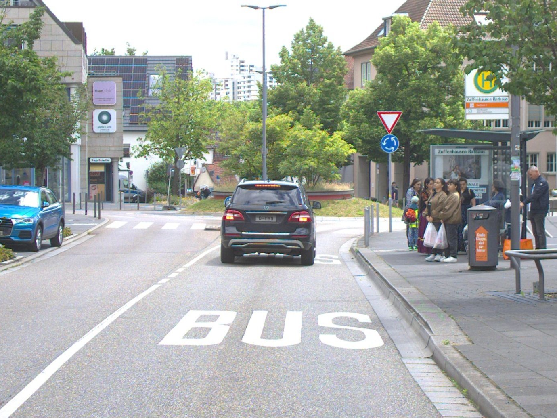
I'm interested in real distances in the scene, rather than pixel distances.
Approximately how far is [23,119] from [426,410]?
21.3 m

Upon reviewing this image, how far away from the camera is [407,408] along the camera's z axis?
10.1 m

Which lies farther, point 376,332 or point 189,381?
point 376,332

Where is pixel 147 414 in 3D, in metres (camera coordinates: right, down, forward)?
(-0.91, 1.42, 9.59)

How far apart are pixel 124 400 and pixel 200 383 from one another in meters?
1.09

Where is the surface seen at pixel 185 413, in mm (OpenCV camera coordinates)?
(-648, 1409, 9586)

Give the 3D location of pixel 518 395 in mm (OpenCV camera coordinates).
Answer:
(1690, 1308, 9806)

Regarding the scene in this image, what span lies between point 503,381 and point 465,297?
7608 millimetres

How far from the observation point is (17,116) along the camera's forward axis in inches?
1192

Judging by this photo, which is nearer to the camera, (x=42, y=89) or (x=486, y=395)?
(x=486, y=395)

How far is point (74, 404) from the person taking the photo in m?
9.92

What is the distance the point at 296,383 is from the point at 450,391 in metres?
1.25

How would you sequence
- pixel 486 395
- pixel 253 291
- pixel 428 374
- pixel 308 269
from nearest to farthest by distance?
1. pixel 486 395
2. pixel 428 374
3. pixel 253 291
4. pixel 308 269

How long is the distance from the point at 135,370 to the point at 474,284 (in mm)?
9448

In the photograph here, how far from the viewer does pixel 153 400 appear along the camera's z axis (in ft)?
33.6

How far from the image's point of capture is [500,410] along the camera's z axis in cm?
941

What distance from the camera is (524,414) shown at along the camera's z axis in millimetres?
9155

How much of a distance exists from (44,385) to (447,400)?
10.5 ft

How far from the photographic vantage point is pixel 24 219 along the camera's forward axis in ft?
110

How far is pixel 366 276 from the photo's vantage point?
85.9 feet

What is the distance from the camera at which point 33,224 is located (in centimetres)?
3372

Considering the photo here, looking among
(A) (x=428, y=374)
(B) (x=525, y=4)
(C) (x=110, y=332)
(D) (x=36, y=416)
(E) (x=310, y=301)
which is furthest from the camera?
(E) (x=310, y=301)

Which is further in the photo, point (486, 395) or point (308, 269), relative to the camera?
point (308, 269)
